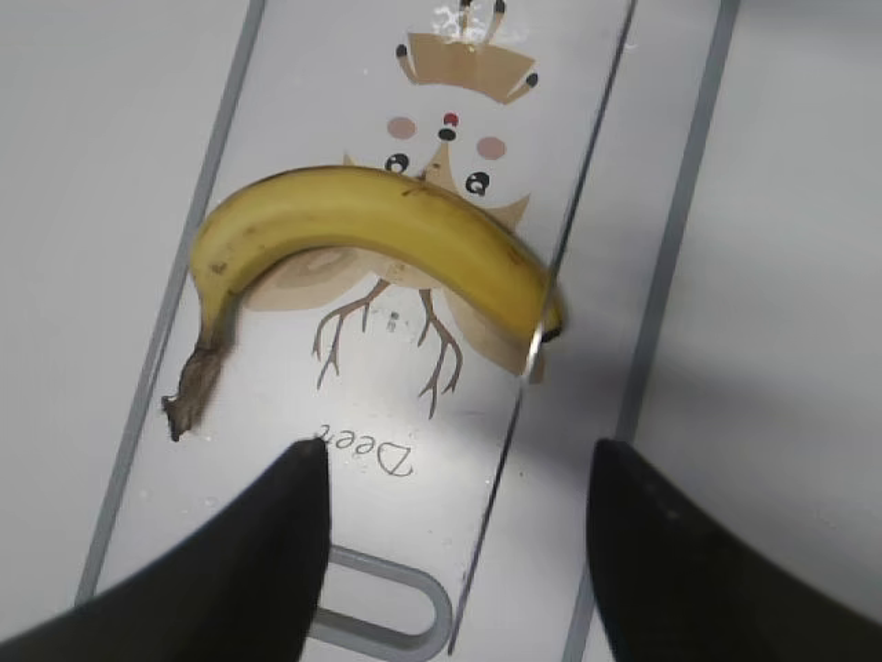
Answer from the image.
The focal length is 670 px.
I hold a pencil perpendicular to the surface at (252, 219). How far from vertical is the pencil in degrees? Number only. 8
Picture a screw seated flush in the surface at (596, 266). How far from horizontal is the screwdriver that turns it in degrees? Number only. 89
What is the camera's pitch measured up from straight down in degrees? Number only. 6
